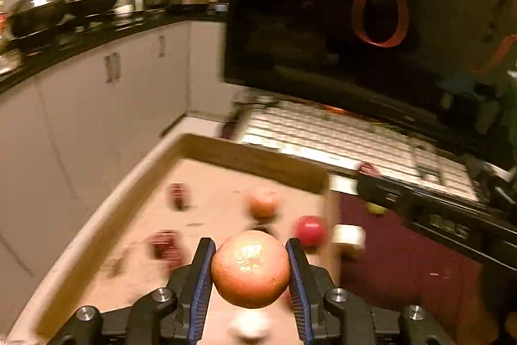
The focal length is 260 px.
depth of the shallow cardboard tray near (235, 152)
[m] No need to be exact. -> Approx. 0.34 m.
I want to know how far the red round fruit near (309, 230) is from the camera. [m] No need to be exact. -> Approx. 0.25 m.
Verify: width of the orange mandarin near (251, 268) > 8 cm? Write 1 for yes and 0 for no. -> 0
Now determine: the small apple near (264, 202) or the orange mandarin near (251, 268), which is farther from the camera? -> The small apple.
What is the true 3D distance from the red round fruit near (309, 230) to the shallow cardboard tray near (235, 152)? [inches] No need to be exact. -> Approx. 6 in.
